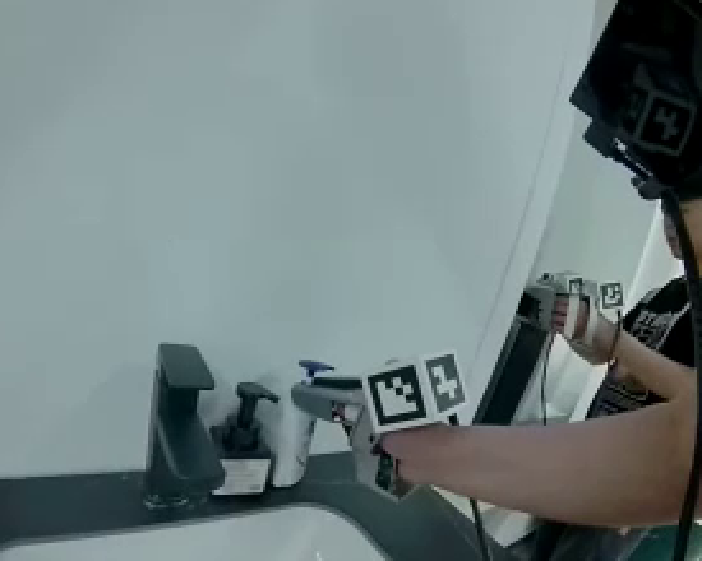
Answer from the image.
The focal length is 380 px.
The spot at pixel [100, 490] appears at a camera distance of 13.2 in.
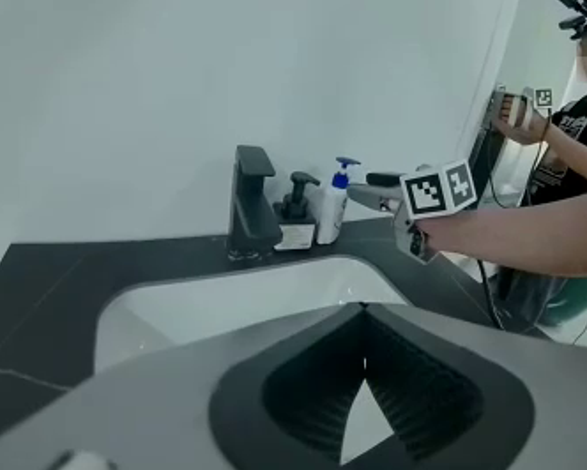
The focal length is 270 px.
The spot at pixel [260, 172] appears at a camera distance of 13.7 in.
